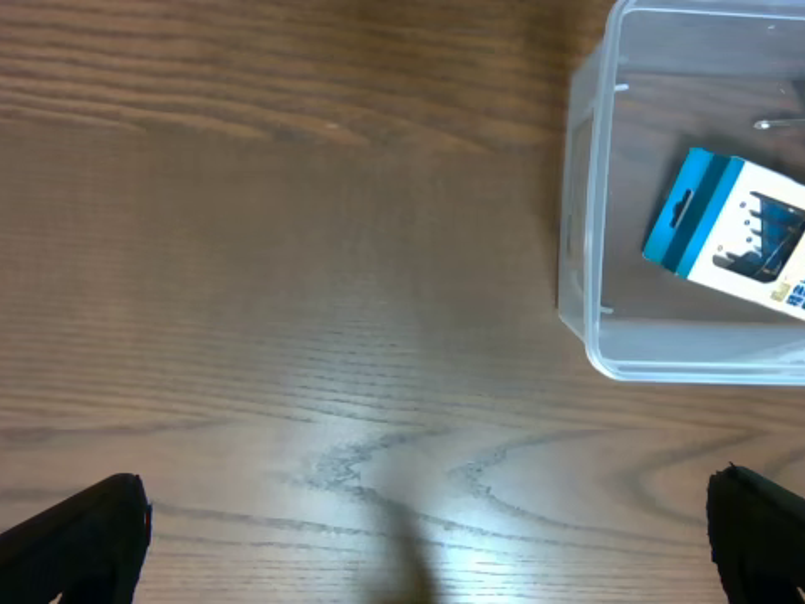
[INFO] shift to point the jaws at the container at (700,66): 0.163 metres right / 0.056 metres up
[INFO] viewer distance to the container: 0.345 metres
